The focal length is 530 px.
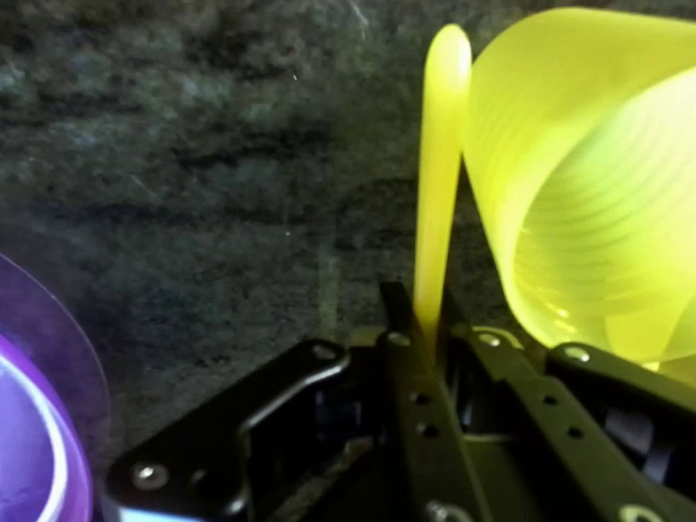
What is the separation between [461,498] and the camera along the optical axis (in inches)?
2.85

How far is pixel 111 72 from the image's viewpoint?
150mm

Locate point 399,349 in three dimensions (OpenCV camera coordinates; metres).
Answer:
(0.012, 0.020, 0.124)

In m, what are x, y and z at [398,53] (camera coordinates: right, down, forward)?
(0.016, -0.065, 0.169)

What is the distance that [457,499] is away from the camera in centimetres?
7.2

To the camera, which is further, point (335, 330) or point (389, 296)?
point (335, 330)

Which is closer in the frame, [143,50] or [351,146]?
[143,50]

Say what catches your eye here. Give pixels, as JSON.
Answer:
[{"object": "yellow cup", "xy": [628, 188]}, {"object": "yellow utensil", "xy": [436, 181]}]

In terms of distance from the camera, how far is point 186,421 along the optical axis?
0.313ft

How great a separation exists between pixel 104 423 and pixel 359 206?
12.9 centimetres

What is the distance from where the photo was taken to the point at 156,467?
8.4 cm

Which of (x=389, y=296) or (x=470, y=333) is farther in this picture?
(x=389, y=296)

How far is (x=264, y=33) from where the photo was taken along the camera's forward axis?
0.156 meters

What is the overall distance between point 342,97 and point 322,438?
0.344 feet

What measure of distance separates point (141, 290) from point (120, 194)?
3.5 cm

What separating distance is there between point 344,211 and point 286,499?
0.104 m

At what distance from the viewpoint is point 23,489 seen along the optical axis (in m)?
0.198

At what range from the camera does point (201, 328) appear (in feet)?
0.634
